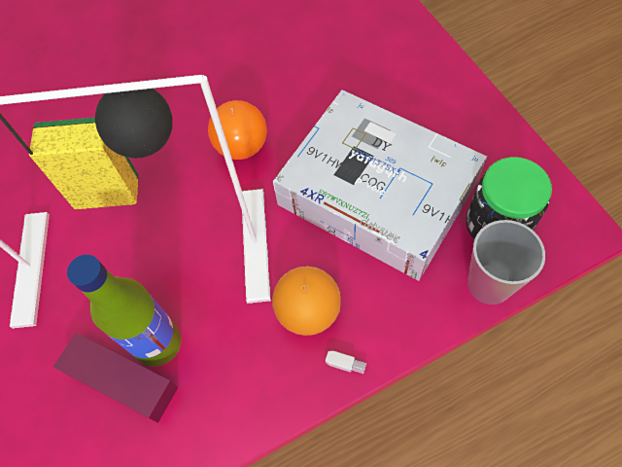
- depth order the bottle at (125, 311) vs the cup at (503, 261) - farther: The cup.
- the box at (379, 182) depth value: 74.5 centimeters.
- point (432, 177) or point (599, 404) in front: Point (432, 177).
